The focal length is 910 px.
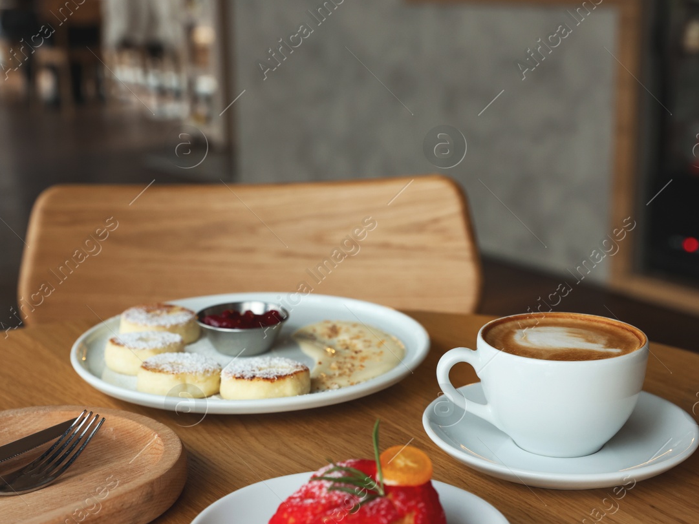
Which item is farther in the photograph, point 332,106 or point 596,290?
point 332,106

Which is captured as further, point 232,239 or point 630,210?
point 630,210

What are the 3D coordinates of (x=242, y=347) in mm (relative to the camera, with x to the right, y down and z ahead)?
(-98, 79, 827)

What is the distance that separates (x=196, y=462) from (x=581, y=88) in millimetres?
3037

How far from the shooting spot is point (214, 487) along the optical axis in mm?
627

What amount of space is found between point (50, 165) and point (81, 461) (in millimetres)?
5707

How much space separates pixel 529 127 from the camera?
365 centimetres

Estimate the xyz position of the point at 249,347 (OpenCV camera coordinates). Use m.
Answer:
(-0.09, 0.08, 0.83)

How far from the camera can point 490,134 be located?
12.5 ft

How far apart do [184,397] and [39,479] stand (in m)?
0.15

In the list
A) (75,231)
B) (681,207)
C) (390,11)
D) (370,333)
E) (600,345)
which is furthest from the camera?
(390,11)

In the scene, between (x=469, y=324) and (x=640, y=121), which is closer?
(x=469, y=324)

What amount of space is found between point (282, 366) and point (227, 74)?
193 inches

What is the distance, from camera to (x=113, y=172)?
5.78m

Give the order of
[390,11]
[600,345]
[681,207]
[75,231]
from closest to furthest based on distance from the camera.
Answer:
1. [600,345]
2. [75,231]
3. [681,207]
4. [390,11]

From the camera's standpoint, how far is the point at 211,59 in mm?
5578

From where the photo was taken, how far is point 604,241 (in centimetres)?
347

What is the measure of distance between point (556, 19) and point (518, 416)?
3038 mm

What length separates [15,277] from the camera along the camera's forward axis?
373 cm

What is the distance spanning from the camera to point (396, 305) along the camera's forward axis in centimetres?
124

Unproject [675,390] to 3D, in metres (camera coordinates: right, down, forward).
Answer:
(0.28, 0.11, 0.79)

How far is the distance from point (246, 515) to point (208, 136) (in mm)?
5636

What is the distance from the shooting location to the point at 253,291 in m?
1.24
